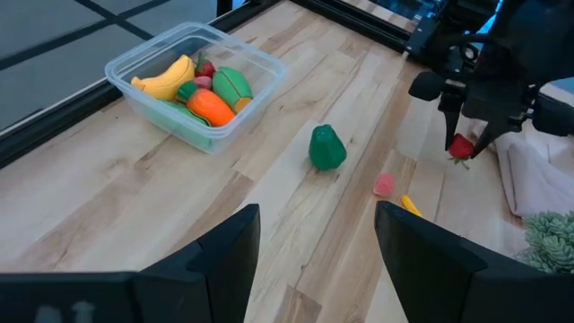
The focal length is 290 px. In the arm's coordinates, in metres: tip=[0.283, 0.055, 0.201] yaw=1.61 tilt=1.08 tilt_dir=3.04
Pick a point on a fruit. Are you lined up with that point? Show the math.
Fruit: at (230, 84)
Where the gripper would land, going straight down: below the image
Error right in the image ≈ -0.057 m
Error up in the image ≈ 0.280 m
Image right, in the arm's axes = (cos(yaw), sin(yaw)) = (cos(1.61), sin(1.61)) = (-0.039, 0.999)
Image up, in the arm's axes = (-sin(yaw), cos(yaw)) = (-0.999, -0.039)
Move = error right * image right + error up * image up = -0.057 * (-0.039, 0.999) + 0.280 * (-0.999, -0.039) = (-0.277, -0.068) m
Target = tip + move = (0.283, 0.055) + (-0.277, -0.068) = (0.006, -0.013) m
Distance to move = sqrt((-0.277)^2 + (-0.068)^2) = 0.285 m
Lined up (within 0.02 m)? 0.285 >= 0.02, so no
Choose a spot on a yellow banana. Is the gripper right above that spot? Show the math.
Yellow banana: at (160, 86)
Where the gripper would land, going straight down: below the image
Error right in the image ≈ -0.144 m
Error up in the image ≈ 0.264 m
Image right, in the arm's axes = (cos(yaw), sin(yaw)) = (cos(1.61), sin(1.61)) = (-0.039, 0.999)
Image up, in the arm's axes = (-sin(yaw), cos(yaw)) = (-0.999, -0.039)
Move = error right * image right + error up * image up = -0.144 * (-0.039, 0.999) + 0.264 * (-0.999, -0.039) = (-0.258, -0.154) m
Target = tip + move = (0.283, 0.055) + (-0.258, -0.154) = (0.025, -0.099) m
Distance to move = sqrt((-0.258)^2 + (-0.154)^2) = 0.300 m
Lined up (within 0.02 m)? 0.300 >= 0.02, so no
